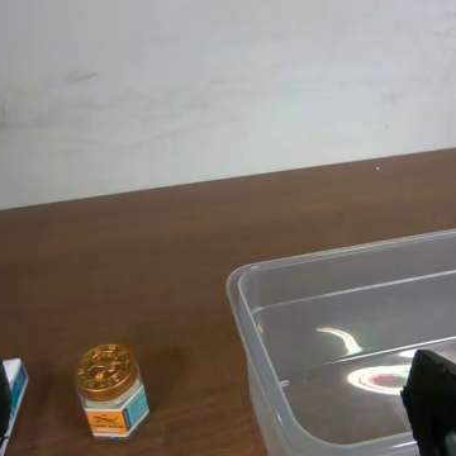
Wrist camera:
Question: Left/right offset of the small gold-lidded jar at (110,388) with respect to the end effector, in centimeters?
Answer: 6.0 cm left.

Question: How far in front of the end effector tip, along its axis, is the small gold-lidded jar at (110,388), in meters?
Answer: 0.107 m.

